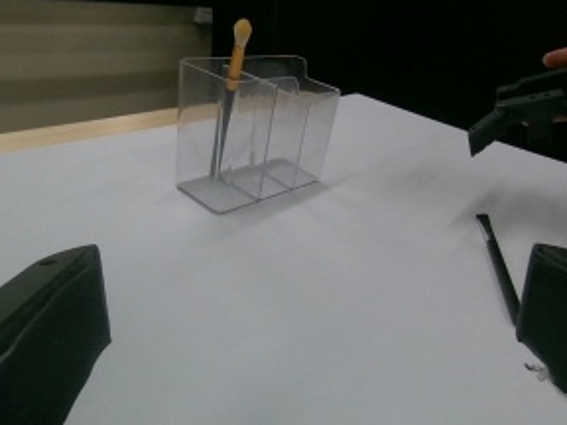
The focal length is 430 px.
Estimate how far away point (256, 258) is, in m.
0.287
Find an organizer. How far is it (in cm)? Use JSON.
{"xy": [252, 128], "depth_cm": 30.6}
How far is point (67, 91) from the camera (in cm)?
149.0
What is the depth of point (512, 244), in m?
0.356
